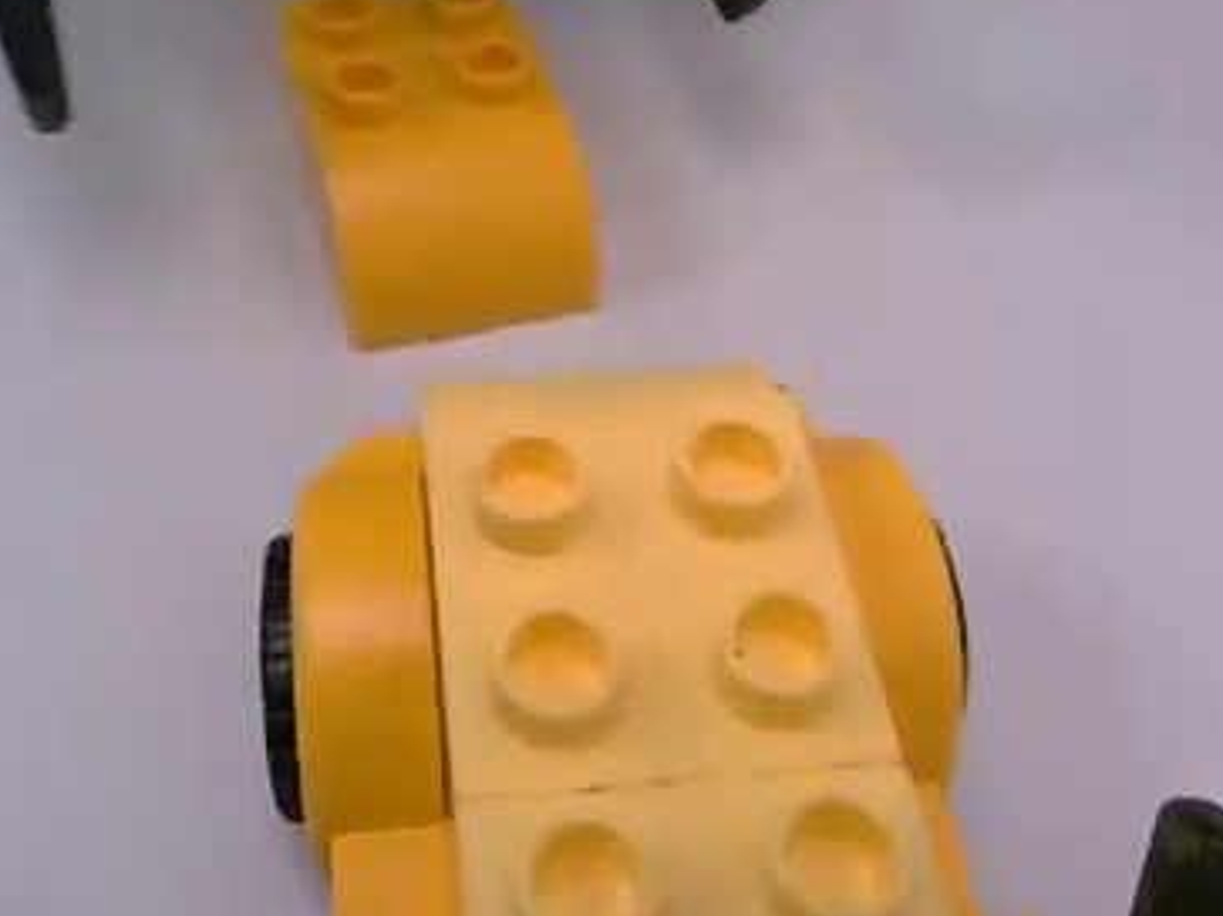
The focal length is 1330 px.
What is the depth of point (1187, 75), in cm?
20.4
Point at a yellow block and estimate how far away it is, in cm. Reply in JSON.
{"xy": [439, 133], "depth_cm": 16.4}
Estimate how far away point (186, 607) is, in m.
0.144
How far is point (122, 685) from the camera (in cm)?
13.8
